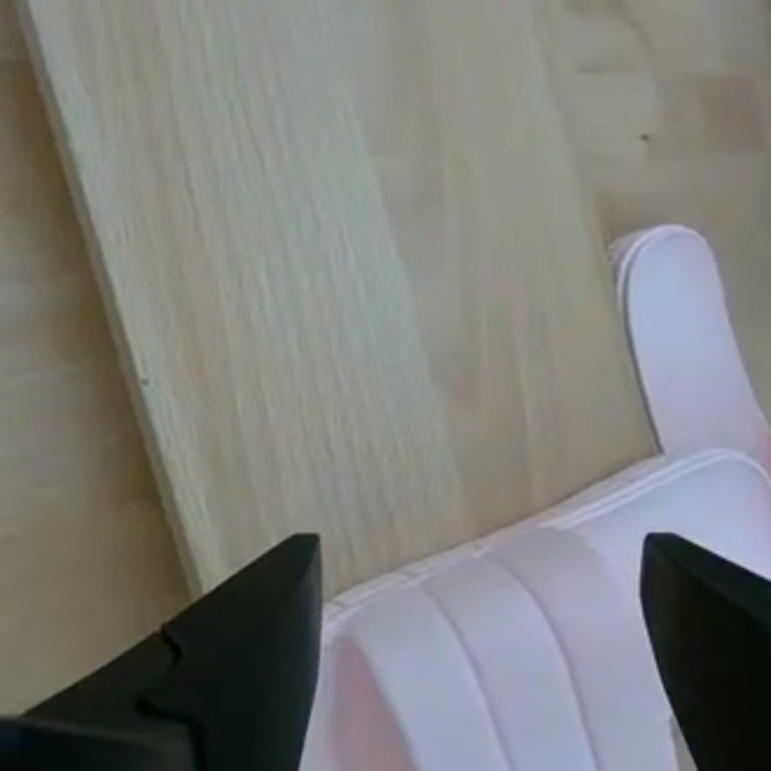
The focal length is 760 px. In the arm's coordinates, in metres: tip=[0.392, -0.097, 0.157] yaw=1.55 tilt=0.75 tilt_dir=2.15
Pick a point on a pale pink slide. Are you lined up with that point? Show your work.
Pale pink slide: pixel (489, 737)
Where the gripper would land, going straight down: (185, 517)
Gap right in the picture ≈ 0.056 m
Gap up in the picture ≈ -0.054 m
Picture right, in the arm's axes = (cos(yaw), sin(yaw)) = (cos(1.55), sin(1.55)) = (0.021, 1.000)
Picture up, in the arm's axes = (-sin(yaw), cos(yaw)) = (-1.000, 0.021)
Move = gap right × picture right + gap up × picture up = 0.056 × (0.021, 1.000) + (-0.054) × (-1.000, 0.021) = (0.055, 0.055) m
New position = tip + move = (0.392, -0.097) + (0.055, 0.055) = (0.447, -0.042) m
Length of the move = √(0.055² + 0.055²) = 0.078 m
Lined up (within 0.02 m)? 0.078 ≥ 0.02, so no
